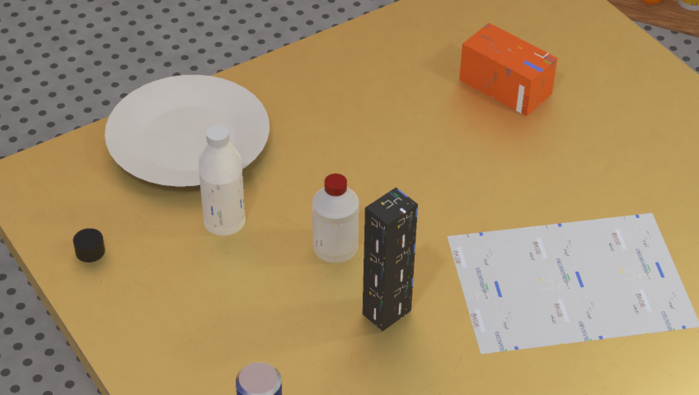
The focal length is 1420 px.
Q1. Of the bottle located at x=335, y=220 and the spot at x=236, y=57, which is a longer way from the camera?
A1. the spot at x=236, y=57

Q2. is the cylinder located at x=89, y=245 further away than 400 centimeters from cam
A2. no

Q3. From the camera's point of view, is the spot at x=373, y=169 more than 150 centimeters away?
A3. yes

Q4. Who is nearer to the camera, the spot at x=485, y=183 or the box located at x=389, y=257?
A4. the box located at x=389, y=257

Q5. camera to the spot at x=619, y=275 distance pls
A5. 193 centimeters

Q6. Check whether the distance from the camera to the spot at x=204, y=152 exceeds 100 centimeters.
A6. yes

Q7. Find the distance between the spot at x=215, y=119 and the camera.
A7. 214 centimeters

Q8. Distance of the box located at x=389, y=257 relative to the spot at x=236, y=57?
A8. 158 centimeters

